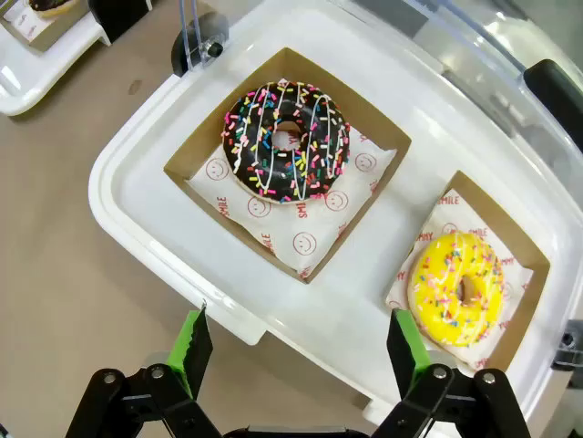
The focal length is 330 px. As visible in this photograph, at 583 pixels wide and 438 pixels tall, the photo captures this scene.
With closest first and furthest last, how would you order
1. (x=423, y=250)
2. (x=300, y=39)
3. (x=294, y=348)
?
1. (x=294, y=348)
2. (x=423, y=250)
3. (x=300, y=39)

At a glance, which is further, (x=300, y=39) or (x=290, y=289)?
(x=300, y=39)

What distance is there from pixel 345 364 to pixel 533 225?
24.2 cm

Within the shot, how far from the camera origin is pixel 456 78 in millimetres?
282

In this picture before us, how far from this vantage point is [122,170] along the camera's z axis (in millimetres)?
223

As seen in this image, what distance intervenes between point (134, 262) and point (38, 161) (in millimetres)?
140

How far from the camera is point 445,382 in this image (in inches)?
3.35

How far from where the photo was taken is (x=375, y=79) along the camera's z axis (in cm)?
27.9

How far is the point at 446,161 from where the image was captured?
27.5 cm

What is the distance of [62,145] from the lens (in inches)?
9.45

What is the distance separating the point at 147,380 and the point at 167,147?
0.195 meters

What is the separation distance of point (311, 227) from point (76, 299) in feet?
0.658

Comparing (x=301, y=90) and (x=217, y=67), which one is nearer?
(x=301, y=90)

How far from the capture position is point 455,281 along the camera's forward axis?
0.224 m

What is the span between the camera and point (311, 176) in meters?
0.222

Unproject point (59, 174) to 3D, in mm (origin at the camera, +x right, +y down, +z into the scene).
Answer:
(-203, -45, 236)

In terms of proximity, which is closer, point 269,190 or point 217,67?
point 269,190

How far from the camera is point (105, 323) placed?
22.4 cm

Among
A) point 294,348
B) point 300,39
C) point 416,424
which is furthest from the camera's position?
point 300,39

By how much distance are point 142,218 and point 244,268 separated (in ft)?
0.279

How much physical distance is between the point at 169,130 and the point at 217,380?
0.648ft

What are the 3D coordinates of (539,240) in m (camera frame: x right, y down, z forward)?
(0.263, 0.015, 0.279)

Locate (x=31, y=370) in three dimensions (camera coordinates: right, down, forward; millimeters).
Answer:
(-231, 129, 206)
